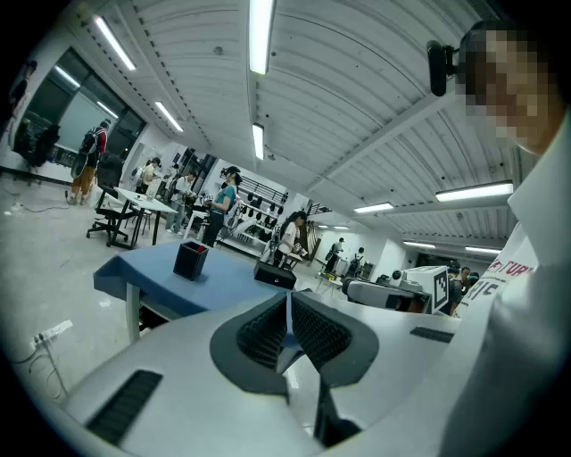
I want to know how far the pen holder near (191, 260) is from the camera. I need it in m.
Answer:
0.42
